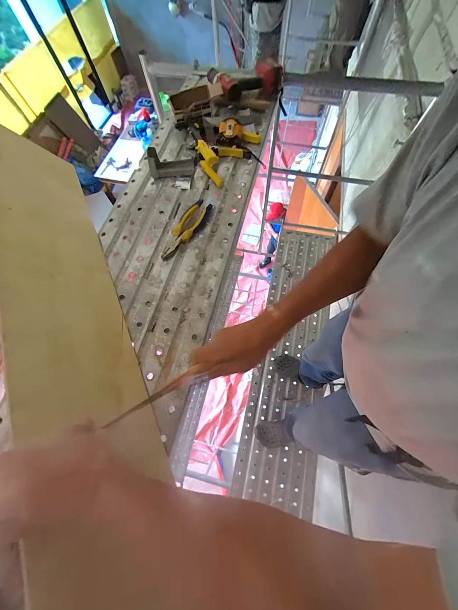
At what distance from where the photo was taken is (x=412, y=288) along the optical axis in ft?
0.737

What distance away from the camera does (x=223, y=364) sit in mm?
382

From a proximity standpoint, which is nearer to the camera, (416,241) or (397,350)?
(416,241)

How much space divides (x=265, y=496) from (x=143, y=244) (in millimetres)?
1164

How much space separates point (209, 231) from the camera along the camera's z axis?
64.3cm

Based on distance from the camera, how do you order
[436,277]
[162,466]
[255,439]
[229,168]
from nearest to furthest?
[436,277] → [162,466] → [229,168] → [255,439]

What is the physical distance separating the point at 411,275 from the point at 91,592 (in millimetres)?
492

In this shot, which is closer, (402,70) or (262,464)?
(262,464)

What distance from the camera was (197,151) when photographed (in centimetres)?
72.8

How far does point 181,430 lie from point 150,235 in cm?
48.9

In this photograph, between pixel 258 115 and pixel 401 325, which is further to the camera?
pixel 258 115

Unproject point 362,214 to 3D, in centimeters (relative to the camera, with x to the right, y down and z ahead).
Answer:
(19.4, -13.3, 34.3)

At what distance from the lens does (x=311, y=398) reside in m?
1.232

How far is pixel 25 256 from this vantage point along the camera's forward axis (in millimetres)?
461

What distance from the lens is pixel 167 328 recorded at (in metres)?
0.539

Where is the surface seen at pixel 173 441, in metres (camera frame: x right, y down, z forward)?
(-0.110, 0.265, 0.467)

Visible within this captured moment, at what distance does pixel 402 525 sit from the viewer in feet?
2.851

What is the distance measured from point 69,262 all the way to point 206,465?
2249mm

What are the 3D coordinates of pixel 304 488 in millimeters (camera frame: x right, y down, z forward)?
(341, 827, 1094)

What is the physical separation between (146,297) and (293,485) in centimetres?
110.6

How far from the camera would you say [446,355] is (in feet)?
0.633

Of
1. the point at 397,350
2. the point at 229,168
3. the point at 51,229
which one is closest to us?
the point at 397,350

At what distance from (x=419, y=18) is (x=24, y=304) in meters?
2.404
